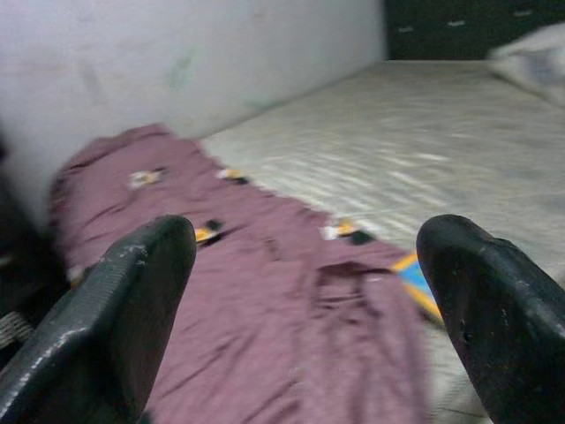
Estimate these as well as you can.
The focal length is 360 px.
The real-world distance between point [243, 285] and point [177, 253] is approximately 0.564 m.
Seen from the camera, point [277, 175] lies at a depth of 1.022 m.
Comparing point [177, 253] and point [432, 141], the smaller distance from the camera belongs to point [177, 253].
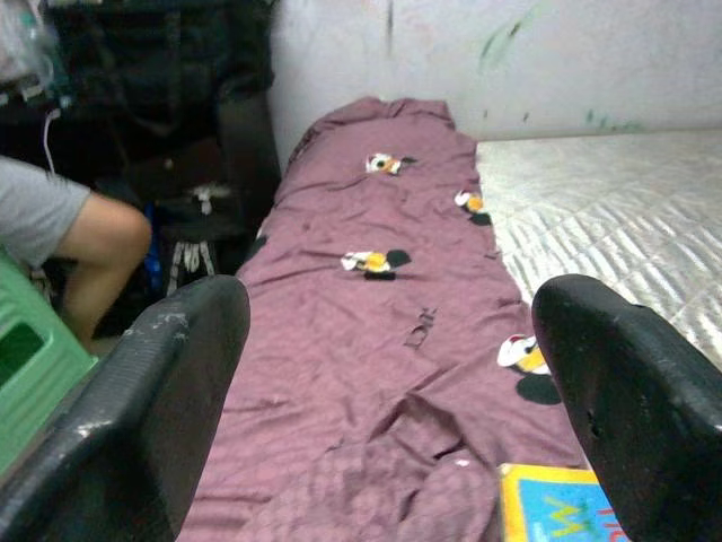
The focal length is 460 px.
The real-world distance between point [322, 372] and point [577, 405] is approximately 0.518 m.
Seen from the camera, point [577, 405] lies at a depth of 0.084 m.
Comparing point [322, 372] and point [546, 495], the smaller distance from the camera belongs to point [546, 495].
